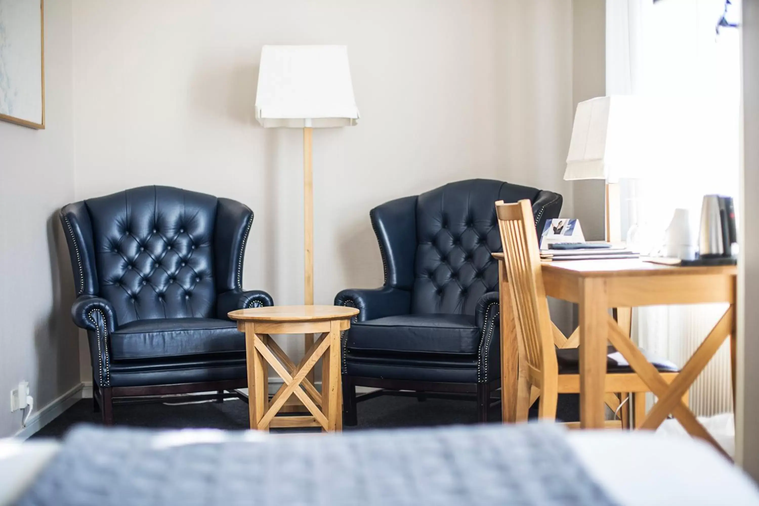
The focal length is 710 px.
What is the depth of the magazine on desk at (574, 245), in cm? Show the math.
Opposite edges: (539, 254), (639, 254)
True size ≈ 37.1 cm
Size in pixels = 639 − 539 = 100 px
Distance from the camera = focal length × true size ÷ size in pixels = 710 × 37.1 ÷ 100 = 263.4 cm
